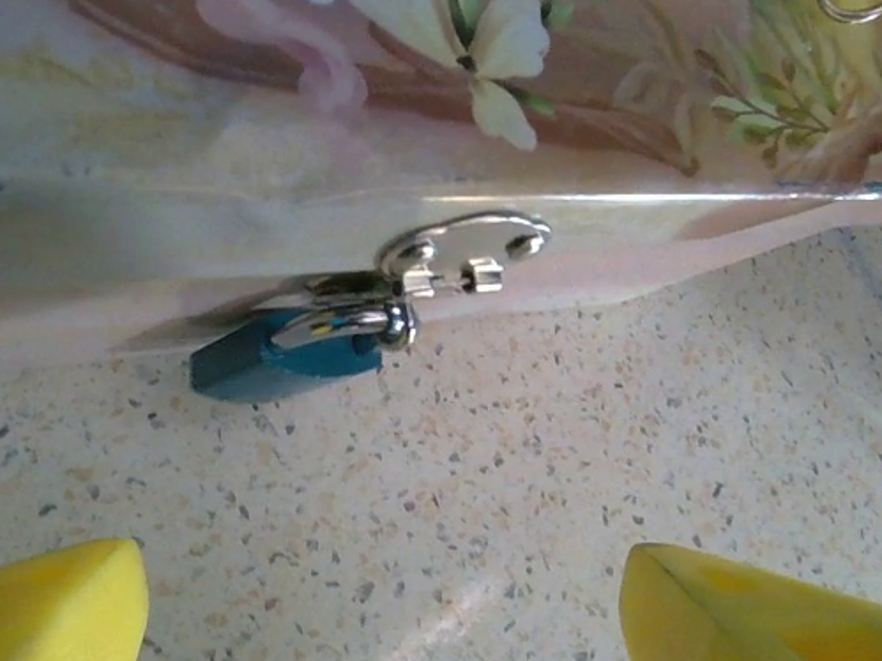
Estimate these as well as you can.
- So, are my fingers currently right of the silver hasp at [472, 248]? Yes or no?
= no
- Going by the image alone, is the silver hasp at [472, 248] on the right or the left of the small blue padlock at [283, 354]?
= right
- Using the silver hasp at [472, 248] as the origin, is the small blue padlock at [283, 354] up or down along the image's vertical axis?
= down
